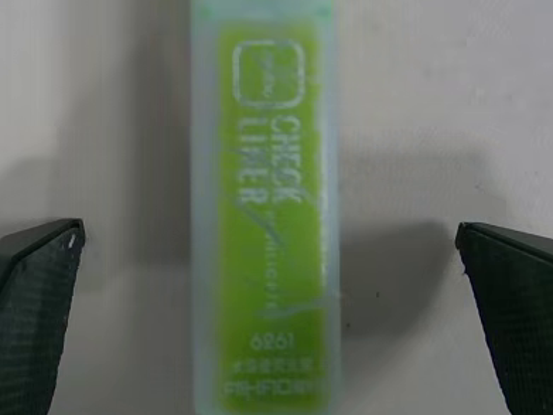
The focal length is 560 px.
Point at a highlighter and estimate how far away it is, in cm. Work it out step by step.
Pixel: (260, 208)
Edge pixels: (192, 153), (336, 151)
Size in pixels = sqrt((336 - 192)^2 + (153 - 151)^2) = 144 px
Actual size: about 2.1 cm
Distance from the camera = focal length * actual size / size in pixels = 560 * 2.1 / 144 = 8.2 cm
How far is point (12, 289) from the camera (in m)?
0.072
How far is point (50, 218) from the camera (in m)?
0.104
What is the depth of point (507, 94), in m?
0.106
